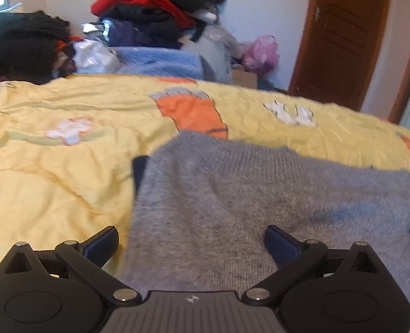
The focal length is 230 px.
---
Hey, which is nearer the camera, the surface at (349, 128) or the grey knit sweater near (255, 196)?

The grey knit sweater near (255, 196) is closer to the camera.

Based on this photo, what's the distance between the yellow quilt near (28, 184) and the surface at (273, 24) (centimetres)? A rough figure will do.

~213 cm

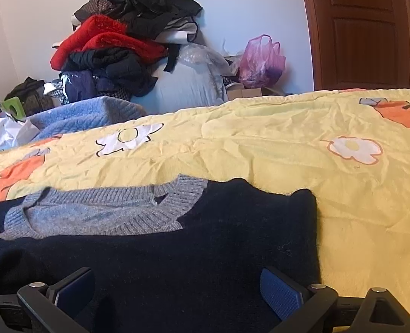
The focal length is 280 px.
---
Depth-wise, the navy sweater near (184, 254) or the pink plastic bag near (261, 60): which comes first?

Closer: the navy sweater

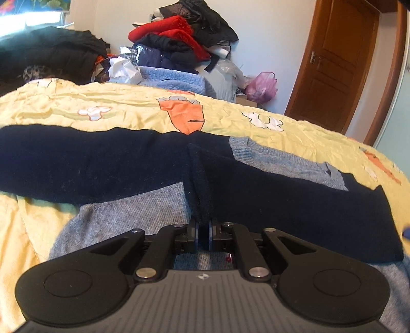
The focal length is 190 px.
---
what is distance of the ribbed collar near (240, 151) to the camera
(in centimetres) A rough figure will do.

It's about 25 cm away.

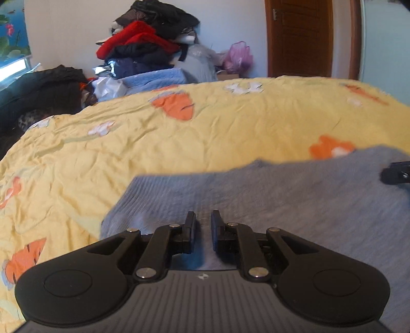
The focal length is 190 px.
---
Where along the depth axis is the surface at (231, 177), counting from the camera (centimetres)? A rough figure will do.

Roughly 19 cm.

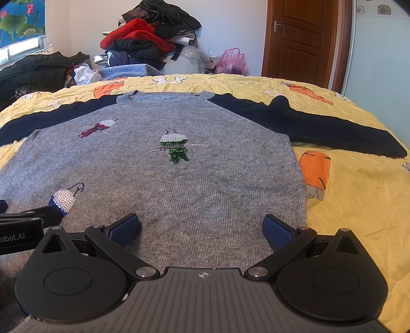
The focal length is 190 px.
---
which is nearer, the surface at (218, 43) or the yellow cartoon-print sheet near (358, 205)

The yellow cartoon-print sheet near (358, 205) sits closer.

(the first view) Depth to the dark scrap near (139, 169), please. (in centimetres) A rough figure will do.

I'd say 19 cm.

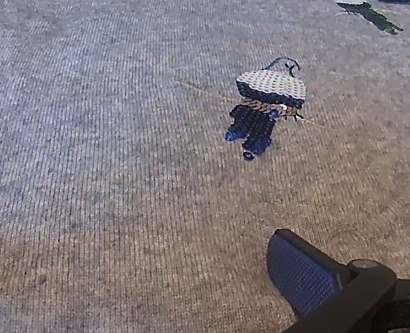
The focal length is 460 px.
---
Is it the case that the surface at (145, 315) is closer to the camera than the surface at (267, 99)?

Yes

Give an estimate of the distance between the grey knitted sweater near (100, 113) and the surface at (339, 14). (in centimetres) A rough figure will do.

About 19 cm.

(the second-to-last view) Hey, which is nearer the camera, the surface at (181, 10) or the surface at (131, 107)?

The surface at (131, 107) is nearer.

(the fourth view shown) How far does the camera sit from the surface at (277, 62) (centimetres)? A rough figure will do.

Roughly 183 cm.

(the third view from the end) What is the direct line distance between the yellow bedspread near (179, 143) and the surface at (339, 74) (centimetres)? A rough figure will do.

I'd say 253 cm.

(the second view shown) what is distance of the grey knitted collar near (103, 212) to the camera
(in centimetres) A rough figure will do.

Estimated at 22 cm.

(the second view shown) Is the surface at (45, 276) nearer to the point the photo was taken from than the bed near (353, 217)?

Yes

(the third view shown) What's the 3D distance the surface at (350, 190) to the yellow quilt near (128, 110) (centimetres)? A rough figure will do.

It comes to 39 cm.

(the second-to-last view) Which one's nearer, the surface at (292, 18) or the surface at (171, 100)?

I'd say the surface at (171, 100).

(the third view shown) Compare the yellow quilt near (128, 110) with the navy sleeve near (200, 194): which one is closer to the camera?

The navy sleeve, it seems.

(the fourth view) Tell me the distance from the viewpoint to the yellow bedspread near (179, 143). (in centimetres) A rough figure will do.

Estimated at 27 cm.

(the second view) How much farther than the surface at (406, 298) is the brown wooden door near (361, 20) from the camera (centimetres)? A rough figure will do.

The gap is 150 cm.

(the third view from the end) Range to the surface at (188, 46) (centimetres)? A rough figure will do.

Around 147 cm.

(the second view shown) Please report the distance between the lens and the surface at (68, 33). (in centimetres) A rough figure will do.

The camera is 201 cm from the surface at (68, 33).

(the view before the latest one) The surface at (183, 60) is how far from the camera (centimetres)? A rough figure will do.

About 152 cm.

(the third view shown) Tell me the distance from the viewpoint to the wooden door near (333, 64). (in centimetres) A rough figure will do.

Looks like 154 cm.

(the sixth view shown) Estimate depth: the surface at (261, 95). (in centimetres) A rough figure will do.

21 cm, roughly.

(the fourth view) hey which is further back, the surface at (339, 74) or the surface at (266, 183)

The surface at (339, 74) is deeper.

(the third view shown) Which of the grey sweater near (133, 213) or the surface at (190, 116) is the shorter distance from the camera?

The closer one is the grey sweater near (133, 213).

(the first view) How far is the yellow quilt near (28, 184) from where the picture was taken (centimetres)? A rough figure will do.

That's 16 cm.

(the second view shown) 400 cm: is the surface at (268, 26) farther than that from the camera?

No

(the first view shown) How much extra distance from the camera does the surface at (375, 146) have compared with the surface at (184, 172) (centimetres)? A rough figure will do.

Around 14 cm deeper.

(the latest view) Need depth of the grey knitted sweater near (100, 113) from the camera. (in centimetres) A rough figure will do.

Close to 19 cm.

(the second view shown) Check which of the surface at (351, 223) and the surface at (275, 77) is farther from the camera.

Probably the surface at (275, 77).

